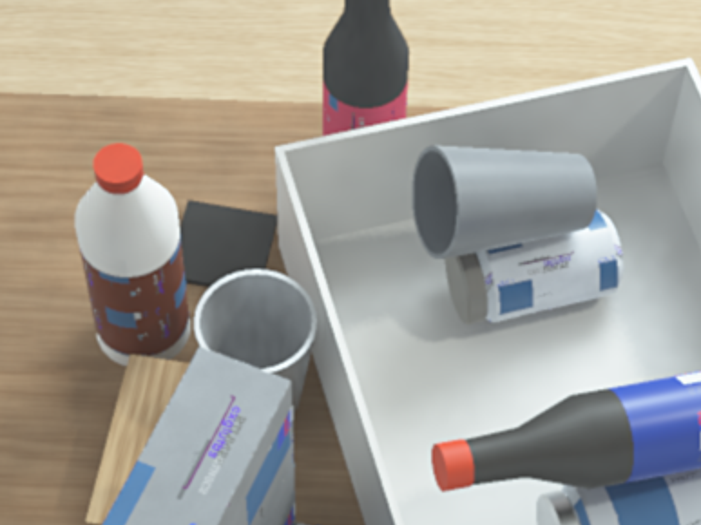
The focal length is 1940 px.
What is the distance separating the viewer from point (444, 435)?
132.6 cm

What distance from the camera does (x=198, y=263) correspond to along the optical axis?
1.396 m

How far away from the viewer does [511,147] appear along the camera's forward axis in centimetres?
138.1

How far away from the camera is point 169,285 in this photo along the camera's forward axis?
128.8 cm

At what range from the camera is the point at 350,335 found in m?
1.369

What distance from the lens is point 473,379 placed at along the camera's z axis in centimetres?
135.0

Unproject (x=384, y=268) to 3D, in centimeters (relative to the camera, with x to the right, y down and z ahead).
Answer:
(2.5, 0.5, 139.9)

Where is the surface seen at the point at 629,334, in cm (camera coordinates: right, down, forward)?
(19.8, 5.1, 137.2)

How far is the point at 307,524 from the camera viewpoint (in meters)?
1.292

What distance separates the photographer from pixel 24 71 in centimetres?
263.8

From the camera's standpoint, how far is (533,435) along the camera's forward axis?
1179mm

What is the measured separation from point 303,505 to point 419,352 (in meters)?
0.142

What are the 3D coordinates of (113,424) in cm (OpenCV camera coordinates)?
(-15.7, 10.8, 129.6)
